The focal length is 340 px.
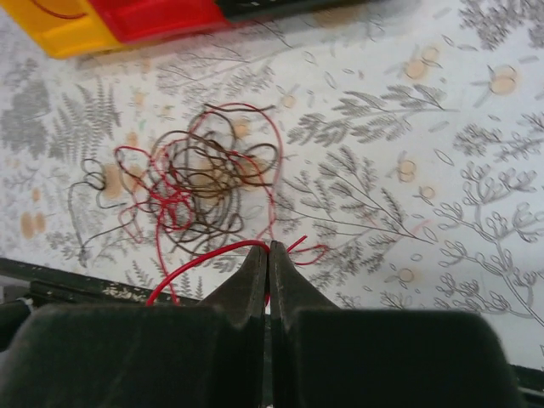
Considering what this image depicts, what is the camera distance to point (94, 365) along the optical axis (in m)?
0.031

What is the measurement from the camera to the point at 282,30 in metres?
0.249

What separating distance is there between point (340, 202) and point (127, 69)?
264 mm

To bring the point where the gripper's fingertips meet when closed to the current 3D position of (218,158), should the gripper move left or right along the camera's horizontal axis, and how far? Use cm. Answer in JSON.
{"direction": "left", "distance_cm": 4.5}

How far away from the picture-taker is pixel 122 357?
0.031m

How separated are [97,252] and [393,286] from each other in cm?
33.5

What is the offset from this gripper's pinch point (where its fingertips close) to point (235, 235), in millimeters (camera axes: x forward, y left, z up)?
(135, 30, -4)

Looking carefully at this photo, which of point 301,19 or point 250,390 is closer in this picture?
point 250,390

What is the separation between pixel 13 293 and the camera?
515 mm

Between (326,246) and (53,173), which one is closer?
(326,246)

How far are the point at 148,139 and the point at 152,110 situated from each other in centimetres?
2.9

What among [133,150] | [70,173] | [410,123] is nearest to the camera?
[410,123]

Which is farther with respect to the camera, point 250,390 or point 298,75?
point 298,75

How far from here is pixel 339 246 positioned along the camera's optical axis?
23.8 cm

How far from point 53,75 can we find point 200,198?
28.5cm

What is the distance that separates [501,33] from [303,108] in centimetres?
12.3

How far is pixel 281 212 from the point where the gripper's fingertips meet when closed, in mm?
112

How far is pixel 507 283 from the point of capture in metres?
0.188

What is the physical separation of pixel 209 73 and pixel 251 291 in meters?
0.246

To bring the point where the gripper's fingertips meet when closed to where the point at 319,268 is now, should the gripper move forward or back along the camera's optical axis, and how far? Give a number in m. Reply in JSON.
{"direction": "forward", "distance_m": 0.098}

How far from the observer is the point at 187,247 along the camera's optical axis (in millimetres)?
315

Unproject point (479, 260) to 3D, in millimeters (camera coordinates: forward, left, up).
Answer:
(194, -122, -31)

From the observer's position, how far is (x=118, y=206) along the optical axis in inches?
14.37

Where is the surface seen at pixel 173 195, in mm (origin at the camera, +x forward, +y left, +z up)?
(319, 94, 11)

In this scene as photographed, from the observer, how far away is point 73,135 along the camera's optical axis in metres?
0.401

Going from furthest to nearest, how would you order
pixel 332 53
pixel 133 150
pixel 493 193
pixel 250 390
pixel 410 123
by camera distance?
pixel 133 150 > pixel 332 53 > pixel 410 123 > pixel 493 193 > pixel 250 390

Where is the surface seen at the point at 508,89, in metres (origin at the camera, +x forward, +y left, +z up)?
(0.181, -0.130, 0.065)
